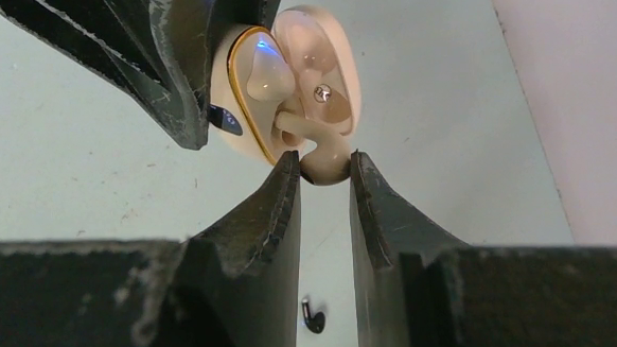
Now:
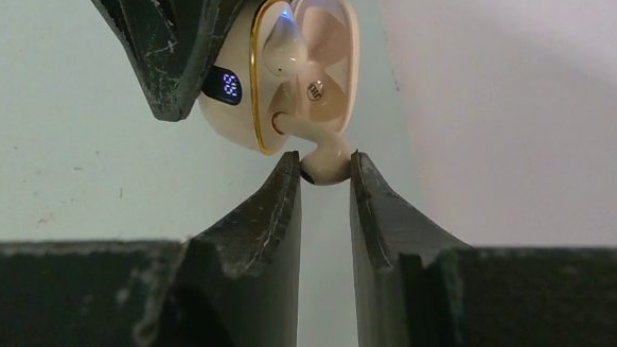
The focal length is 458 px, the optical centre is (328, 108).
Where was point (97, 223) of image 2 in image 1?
[176, 214]
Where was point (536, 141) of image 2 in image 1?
out of view
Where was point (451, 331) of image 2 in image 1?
on the gripper
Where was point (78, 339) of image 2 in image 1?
on the gripper
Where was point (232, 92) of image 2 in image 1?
moved
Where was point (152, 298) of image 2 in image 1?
on the gripper
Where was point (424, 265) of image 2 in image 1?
on the gripper
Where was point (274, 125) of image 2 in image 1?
moved
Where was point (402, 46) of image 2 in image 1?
out of view
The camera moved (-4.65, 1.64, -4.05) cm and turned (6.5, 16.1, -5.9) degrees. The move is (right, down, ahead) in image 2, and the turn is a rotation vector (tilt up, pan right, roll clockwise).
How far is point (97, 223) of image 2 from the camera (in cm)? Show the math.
In image 1: (176, 214)
Lens distortion: small
Corrected for the turn = (176, 214) rotated by (-6.5, -16.1, 5.9) degrees = (-11, 265)
Parallax in x = -11 − 97 = -108 px
Pixels from centre = -11 − 328 = -339 px
Depth = (focal length × move right − pixels from centre × move ahead) / parallax = (458 × (-4.65) − (-339) × (-4.05)) / (-108) = (-2129.7 − 1372.95) / (-108) = -3502.65 / (-108) = 32.4 cm
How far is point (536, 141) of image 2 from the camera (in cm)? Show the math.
In image 1: out of view, so can't triangulate
Depth ≈ 63.1 cm
